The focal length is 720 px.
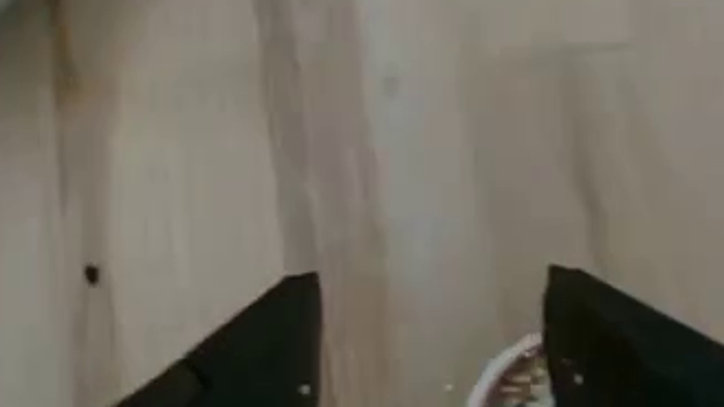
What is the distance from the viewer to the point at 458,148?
0.622ft

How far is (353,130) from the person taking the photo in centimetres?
18.7

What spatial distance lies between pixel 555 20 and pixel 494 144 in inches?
1.62

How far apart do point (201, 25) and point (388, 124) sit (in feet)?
0.185

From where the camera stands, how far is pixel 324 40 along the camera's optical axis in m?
0.190

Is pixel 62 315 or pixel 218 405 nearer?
pixel 218 405

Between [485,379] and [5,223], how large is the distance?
12.3 cm

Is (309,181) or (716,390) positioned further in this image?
(309,181)

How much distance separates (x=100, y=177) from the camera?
0.179 metres

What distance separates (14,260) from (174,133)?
1.95 inches

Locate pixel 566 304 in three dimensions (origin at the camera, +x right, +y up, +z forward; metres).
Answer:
(0.027, -0.013, 0.095)

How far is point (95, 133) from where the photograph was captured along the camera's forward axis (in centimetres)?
18.0

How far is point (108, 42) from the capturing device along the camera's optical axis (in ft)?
0.603

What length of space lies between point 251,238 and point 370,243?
3.0cm

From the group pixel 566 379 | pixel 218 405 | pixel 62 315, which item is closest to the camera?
pixel 218 405

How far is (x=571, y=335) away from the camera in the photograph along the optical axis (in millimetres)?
94

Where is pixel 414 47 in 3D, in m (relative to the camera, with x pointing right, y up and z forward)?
(0.014, 0.043, 0.193)

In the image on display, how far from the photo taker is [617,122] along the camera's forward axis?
0.196 m

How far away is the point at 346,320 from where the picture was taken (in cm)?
18.0

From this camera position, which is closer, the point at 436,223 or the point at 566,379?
the point at 566,379

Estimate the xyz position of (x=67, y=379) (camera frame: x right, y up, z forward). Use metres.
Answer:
(-0.070, -0.042, 0.171)

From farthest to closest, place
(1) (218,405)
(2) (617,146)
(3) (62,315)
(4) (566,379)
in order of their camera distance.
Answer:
(2) (617,146) → (3) (62,315) → (4) (566,379) → (1) (218,405)

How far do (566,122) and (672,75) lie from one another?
0.035 metres
